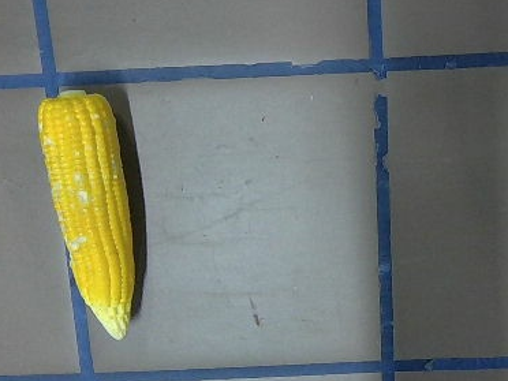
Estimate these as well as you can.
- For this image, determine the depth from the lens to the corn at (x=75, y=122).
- ~424 mm
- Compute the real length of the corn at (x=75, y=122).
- ~180 mm
